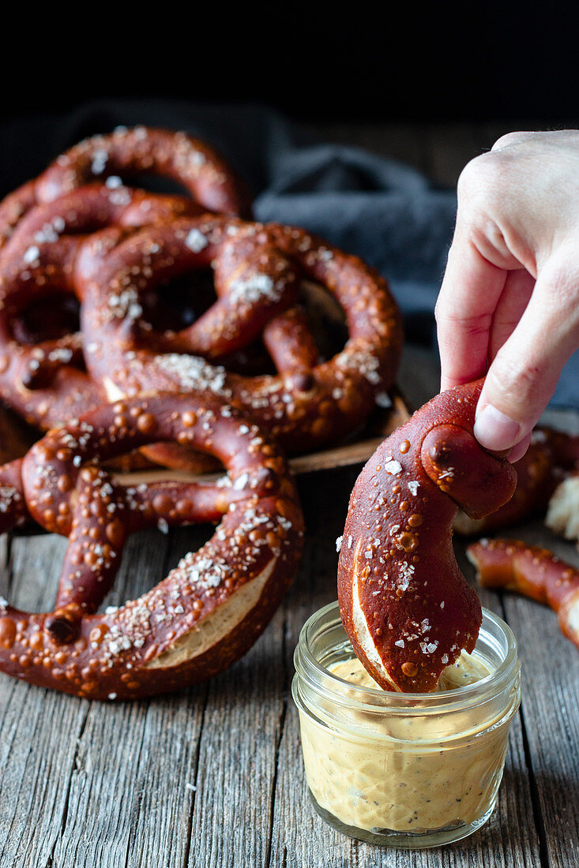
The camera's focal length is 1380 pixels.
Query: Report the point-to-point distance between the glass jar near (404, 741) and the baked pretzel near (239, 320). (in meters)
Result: Around 0.240 m
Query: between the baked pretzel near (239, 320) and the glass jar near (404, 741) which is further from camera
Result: The baked pretzel
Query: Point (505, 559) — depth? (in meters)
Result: Around 0.562 m
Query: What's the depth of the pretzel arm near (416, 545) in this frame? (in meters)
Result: Around 0.419 m
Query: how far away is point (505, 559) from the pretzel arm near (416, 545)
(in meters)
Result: Around 0.152 m
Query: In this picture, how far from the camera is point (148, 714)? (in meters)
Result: Around 0.509 m
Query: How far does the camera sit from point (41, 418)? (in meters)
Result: Around 0.602 m
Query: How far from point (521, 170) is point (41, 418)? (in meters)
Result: Around 0.280 m
